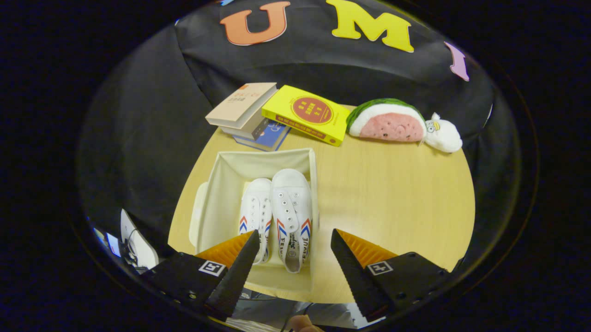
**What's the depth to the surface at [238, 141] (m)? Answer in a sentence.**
From where the picture was taken, the surface at [238, 141] is about 0.485 meters away.

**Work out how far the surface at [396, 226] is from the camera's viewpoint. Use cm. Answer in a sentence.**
From the viewpoint of this photo, the surface at [396, 226] is 29.3 centimeters away.

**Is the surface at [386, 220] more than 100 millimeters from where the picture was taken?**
Yep

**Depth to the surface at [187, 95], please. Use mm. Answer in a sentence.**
The distance between the lens and the surface at [187, 95] is 525 millimeters.

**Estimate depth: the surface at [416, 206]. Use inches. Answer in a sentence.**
The estimated depth of the surface at [416, 206] from the camera is 12.2 inches.

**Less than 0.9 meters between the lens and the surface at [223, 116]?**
Yep

